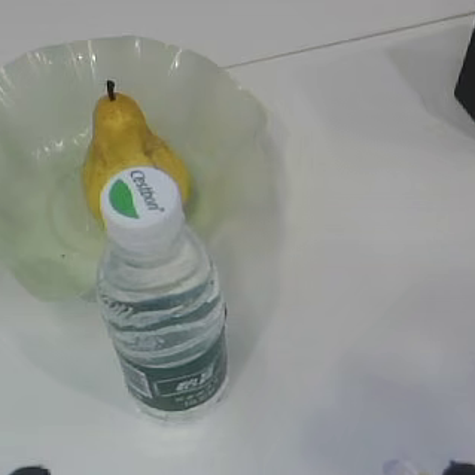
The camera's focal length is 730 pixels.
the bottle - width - 5.3 centimeters.
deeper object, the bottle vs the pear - The pear.
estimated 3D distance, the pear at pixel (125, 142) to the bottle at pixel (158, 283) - 16.1 centimeters.
